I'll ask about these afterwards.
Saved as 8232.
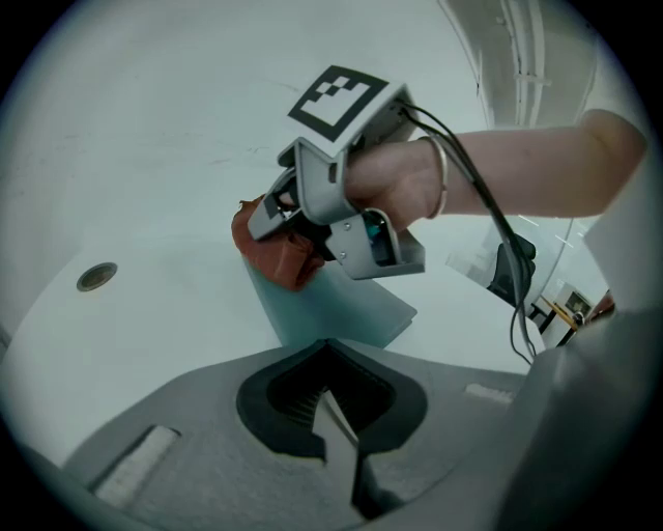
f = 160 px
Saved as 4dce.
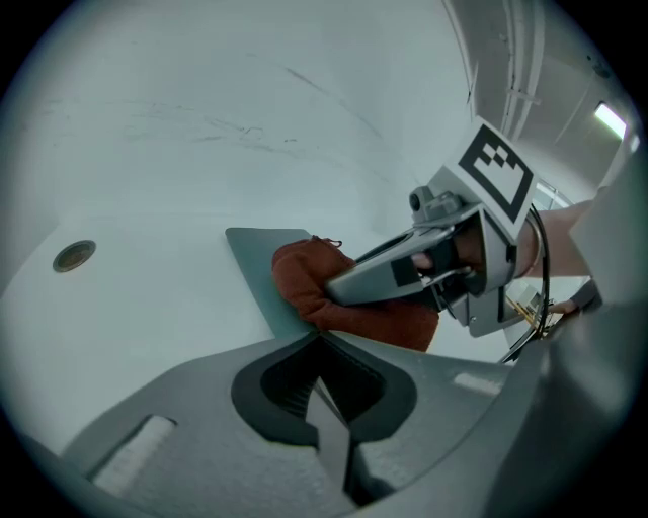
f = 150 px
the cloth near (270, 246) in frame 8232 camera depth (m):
0.155
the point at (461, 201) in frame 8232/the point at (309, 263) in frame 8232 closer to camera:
point at (461, 201) in frame 8232
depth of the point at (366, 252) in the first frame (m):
0.121
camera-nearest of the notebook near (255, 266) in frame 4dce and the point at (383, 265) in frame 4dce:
point at (383, 265) in frame 4dce
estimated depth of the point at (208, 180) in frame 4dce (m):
0.212
